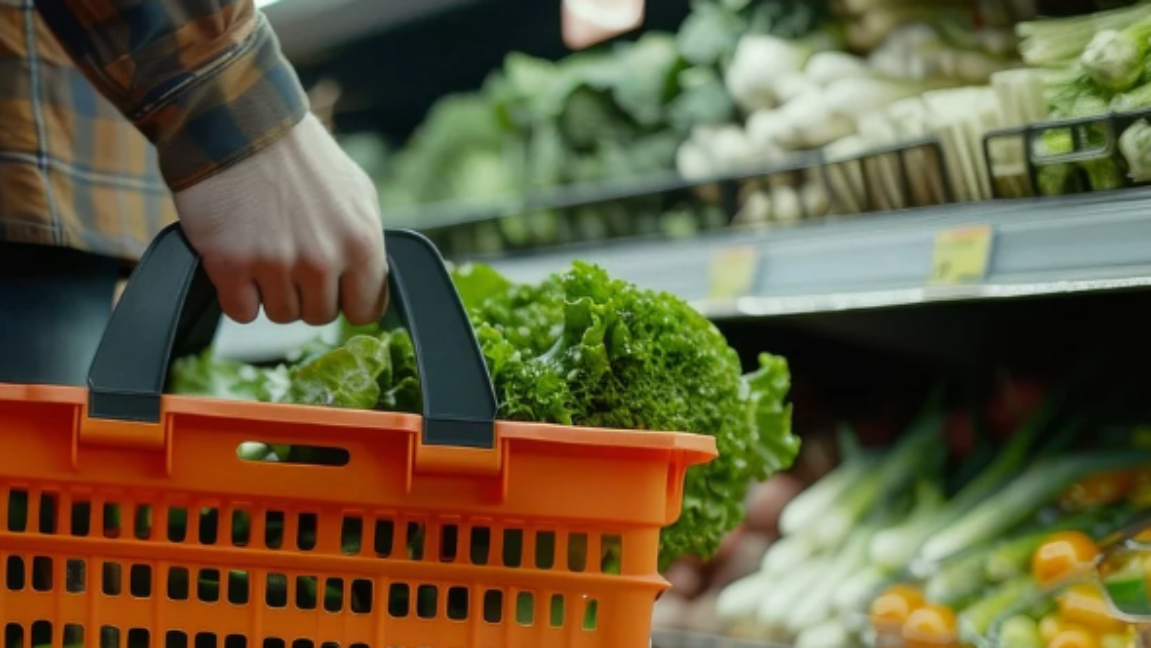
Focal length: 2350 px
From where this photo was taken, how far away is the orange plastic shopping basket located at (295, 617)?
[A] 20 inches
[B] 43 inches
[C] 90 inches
B
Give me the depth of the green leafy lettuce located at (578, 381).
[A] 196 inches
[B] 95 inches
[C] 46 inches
C
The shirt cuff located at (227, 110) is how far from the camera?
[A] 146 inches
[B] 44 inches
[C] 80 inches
B
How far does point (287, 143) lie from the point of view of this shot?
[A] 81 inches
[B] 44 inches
B
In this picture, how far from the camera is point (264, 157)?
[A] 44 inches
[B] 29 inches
A
